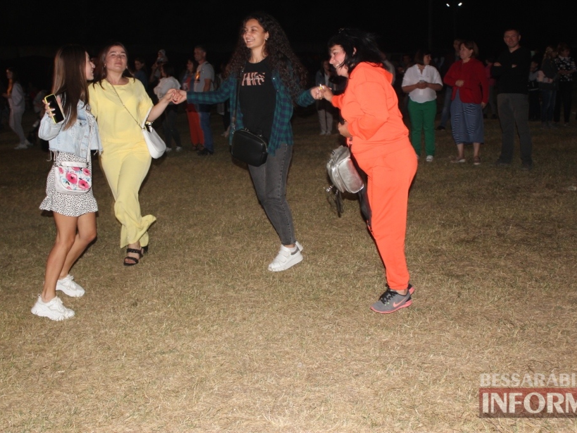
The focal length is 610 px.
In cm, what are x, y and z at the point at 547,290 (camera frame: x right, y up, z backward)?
(208, -59, -491)

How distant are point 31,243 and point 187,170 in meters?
4.45

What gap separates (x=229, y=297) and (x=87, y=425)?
193 cm

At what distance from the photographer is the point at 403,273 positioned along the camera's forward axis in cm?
452

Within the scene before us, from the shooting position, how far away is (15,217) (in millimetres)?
8203

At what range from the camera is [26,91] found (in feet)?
105

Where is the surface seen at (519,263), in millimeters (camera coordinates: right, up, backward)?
(2099, -426, -5557)

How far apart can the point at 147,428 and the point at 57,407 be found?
62 cm

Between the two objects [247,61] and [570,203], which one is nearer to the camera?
[247,61]

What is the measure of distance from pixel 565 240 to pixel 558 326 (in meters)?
2.12

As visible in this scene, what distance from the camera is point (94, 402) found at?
3518 millimetres

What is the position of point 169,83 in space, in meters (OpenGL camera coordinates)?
(-2.41, 2.69, -12.24)

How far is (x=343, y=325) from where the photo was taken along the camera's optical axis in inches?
174

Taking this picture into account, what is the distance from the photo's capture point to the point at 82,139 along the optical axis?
15.3ft

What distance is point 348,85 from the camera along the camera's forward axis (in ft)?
13.9

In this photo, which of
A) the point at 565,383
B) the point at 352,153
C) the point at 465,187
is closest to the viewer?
the point at 565,383

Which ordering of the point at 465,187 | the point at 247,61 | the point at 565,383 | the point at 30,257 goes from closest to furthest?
1. the point at 565,383
2. the point at 247,61
3. the point at 30,257
4. the point at 465,187

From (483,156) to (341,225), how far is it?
4.94 metres

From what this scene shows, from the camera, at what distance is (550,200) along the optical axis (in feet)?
25.2

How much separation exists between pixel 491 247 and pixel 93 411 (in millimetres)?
4122

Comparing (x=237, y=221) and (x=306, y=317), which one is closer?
(x=306, y=317)

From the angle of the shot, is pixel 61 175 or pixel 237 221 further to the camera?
pixel 237 221

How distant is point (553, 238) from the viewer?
622 centimetres
